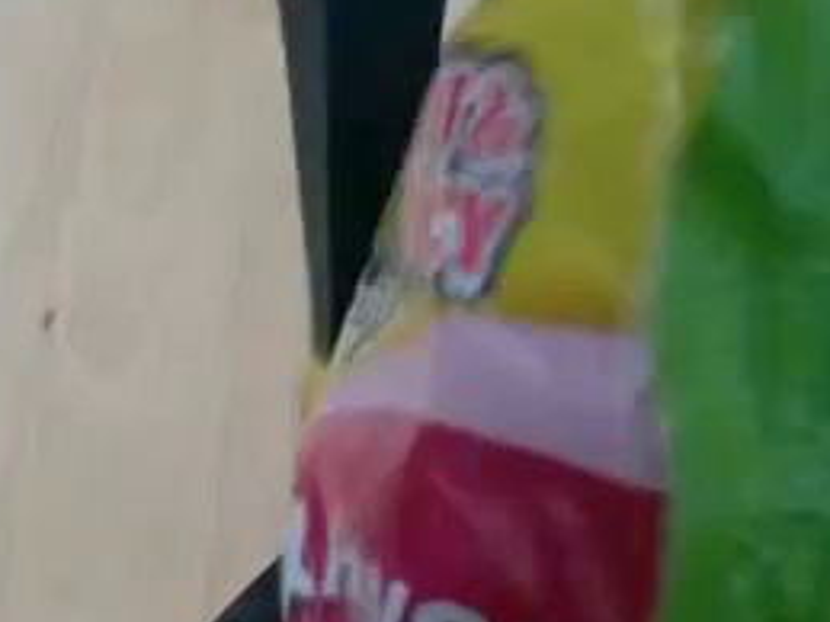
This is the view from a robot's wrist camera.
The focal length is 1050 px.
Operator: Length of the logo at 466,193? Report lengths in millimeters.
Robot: 16 mm
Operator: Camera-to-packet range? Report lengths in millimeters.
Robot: 58 mm
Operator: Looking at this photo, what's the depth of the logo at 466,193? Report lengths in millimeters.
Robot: 66 mm
